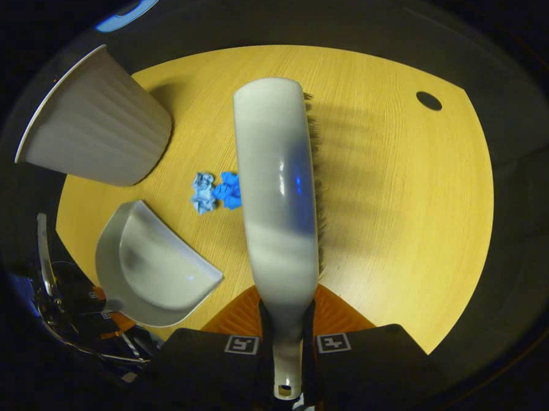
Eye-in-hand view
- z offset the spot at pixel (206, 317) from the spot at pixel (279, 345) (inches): 5
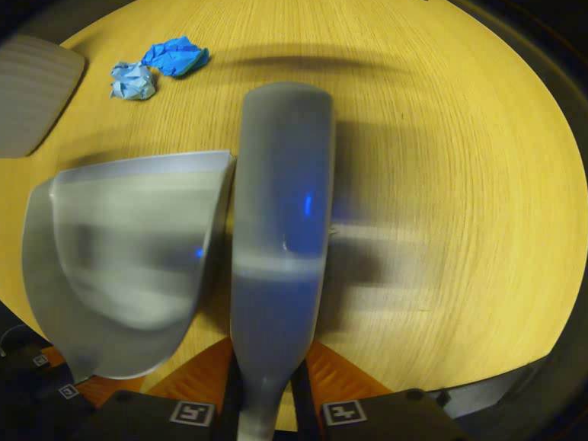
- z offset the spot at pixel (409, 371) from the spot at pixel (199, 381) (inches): 2
